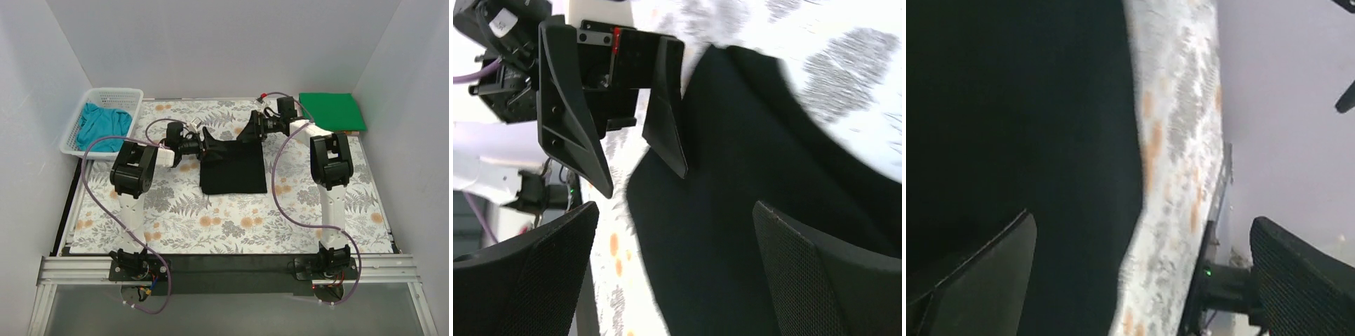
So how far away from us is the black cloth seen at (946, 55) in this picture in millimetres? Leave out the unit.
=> 146
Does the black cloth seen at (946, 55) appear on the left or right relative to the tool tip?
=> left
